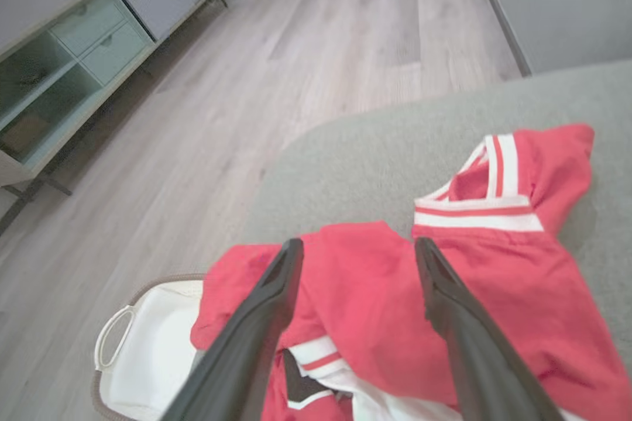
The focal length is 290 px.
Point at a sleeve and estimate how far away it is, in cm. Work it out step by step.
Location: (556, 179)
Edges: (525, 183), (590, 176)
Apparent span = √((590 − 525)² + (183 − 176)²) = 65 px
Actual span ≈ 3.4 cm
Depth = focal length × actual span ÷ apparent span = 290 × 3.4 ÷ 65 = 15.2 cm
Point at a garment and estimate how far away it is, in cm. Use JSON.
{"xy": [519, 192], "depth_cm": 15.3}
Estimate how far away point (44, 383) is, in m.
0.683
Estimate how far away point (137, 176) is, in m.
1.073
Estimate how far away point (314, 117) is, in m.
0.951
